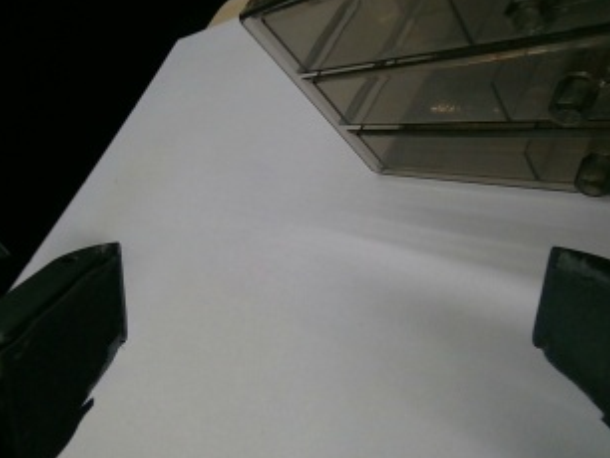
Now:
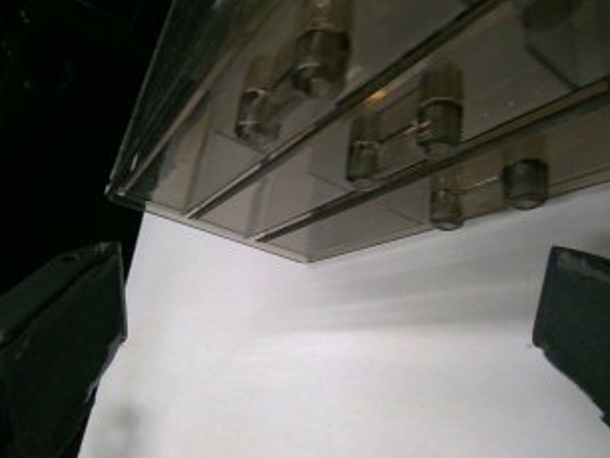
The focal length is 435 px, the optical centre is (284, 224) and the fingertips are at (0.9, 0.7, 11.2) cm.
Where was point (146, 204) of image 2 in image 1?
[258, 25]
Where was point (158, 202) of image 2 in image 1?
[276, 33]
